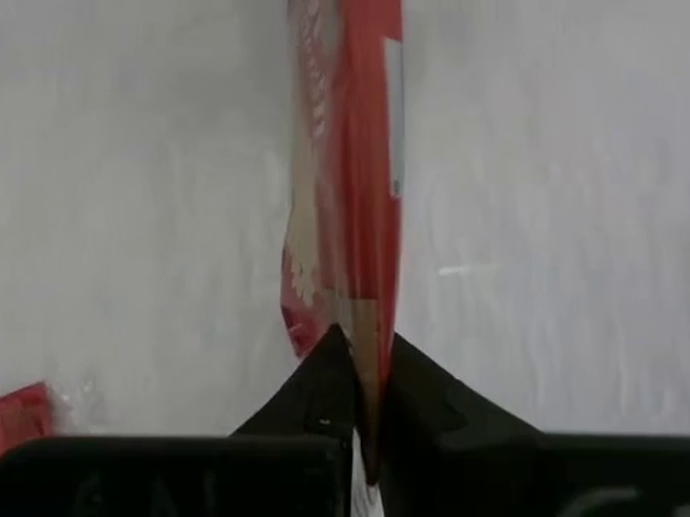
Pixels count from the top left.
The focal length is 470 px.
depth to point (538, 276) = 187 mm.
line length point (101, 183) to point (48, 63) = 63 mm.
point (433, 194) depth = 191 mm.
point (101, 183) depth from viewpoint = 181 mm.
